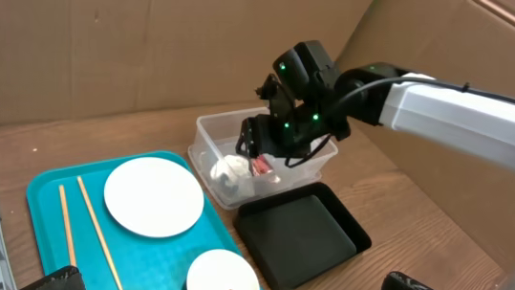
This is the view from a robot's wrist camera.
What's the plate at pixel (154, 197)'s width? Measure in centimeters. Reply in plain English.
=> The true width of the plate at pixel (154, 197) is 18.7 cm.
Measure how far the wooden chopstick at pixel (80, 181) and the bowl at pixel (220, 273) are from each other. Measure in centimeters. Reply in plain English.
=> The direct distance between the wooden chopstick at pixel (80, 181) and the bowl at pixel (220, 273) works out to 31.0 cm.
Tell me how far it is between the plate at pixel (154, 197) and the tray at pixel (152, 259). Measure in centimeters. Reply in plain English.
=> In the real scene, the plate at pixel (154, 197) and the tray at pixel (152, 259) are separated by 12.8 cm, point to point.
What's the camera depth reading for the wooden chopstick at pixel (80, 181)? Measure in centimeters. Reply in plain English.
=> From the lens, the wooden chopstick at pixel (80, 181) is about 58.0 cm away.
